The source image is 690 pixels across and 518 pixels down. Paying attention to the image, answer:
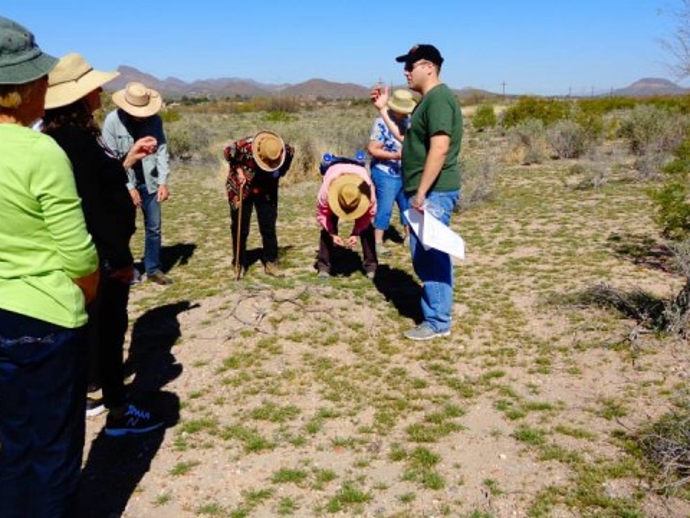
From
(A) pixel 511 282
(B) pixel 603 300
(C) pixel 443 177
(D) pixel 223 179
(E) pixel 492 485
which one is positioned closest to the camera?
(E) pixel 492 485

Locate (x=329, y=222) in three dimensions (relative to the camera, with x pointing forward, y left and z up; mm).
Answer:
(5992, 151, 372)

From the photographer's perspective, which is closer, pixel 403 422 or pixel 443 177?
pixel 403 422

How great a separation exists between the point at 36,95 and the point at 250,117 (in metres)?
35.1

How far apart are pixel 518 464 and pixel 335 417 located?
1202 mm

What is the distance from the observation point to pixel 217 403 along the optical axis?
162 inches

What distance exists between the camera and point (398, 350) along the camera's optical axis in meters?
4.84

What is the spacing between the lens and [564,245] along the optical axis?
7633 mm

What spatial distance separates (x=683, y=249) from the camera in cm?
469

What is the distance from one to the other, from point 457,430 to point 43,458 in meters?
2.32

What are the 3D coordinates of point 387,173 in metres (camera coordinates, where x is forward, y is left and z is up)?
(6.35, -0.46, 0.92)

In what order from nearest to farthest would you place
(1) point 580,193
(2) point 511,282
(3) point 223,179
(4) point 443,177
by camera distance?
1. (4) point 443,177
2. (2) point 511,282
3. (1) point 580,193
4. (3) point 223,179

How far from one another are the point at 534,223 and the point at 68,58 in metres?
7.33

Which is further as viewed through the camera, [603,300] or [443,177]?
[603,300]

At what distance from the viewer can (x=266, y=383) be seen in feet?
14.3

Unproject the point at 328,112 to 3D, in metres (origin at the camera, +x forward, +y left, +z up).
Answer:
(39.08, 1.08, 9.64)

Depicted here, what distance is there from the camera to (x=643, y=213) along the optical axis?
29.8ft

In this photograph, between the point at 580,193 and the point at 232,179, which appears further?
the point at 580,193

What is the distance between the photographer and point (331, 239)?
21.1 feet

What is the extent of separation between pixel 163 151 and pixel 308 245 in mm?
2568

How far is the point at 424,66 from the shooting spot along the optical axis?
14.3ft

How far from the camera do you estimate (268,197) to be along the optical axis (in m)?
6.30

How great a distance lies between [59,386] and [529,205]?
30.6 feet
